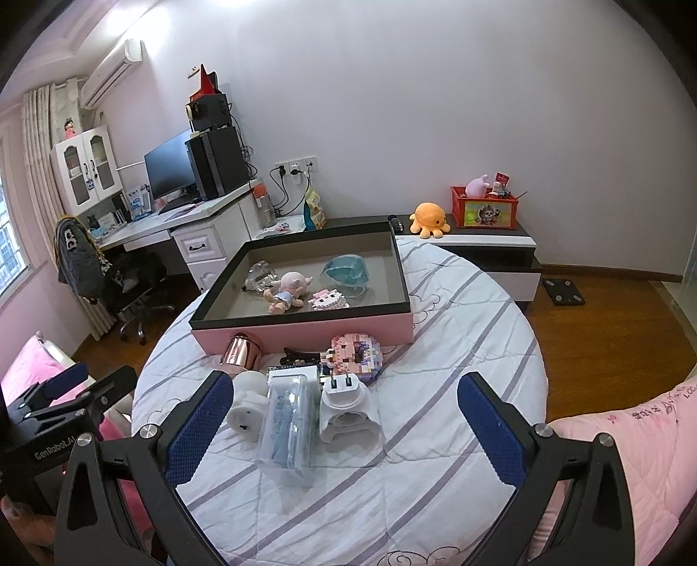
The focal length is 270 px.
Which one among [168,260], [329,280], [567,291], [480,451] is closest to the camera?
[480,451]

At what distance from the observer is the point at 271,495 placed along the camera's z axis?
18.0 cm

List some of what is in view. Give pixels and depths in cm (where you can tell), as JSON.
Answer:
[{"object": "black hair clip", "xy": [301, 355], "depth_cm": 30.5}, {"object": "clear plastic case", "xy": [285, 429]}]

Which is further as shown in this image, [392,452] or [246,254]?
[246,254]

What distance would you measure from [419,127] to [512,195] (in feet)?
2.125

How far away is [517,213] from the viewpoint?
1276 millimetres

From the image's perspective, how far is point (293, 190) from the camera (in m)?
1.479

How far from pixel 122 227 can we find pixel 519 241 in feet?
9.063

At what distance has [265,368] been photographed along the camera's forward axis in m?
0.307

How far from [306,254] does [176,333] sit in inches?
10.86

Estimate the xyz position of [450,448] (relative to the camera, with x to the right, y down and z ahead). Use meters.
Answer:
(0.092, 0.129, 0.192)

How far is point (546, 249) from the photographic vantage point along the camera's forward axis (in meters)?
1.338

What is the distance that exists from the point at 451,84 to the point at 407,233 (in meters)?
0.854

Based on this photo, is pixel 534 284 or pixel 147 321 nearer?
pixel 534 284

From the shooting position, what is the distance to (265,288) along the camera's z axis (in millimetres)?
434

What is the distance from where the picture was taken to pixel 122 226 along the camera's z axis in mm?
1627

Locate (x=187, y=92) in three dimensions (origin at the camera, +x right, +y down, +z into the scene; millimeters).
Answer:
(-1011, -1341, 1129)

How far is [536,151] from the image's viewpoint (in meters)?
1.030
